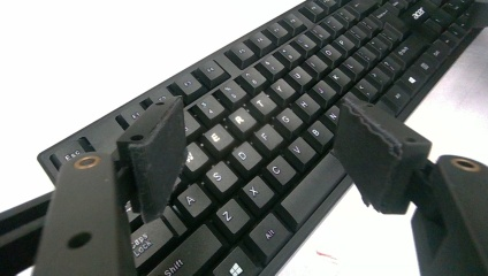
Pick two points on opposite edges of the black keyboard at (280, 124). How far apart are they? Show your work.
Physical size ≈ 13.1 cm
Opposite edges: (233, 42), (329, 208)
Apparent size = √((329 − 233)² + (208 − 42)²) = 192 px
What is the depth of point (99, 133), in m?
0.14
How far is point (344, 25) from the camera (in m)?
0.21
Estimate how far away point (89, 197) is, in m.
0.06
